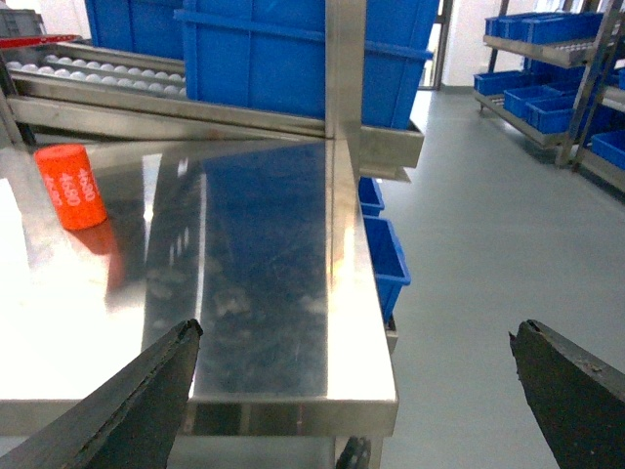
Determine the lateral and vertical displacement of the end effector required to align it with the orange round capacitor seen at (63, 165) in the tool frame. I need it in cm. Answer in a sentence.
The sideways and vertical offset from the gripper's axis to the orange round capacitor seen at (63, 165) is 27.7cm to the left and 6.2cm down.

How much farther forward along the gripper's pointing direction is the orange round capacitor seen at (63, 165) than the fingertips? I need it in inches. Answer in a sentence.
The approach depth from the fingertips to the orange round capacitor seen at (63, 165) is about 12.0in.

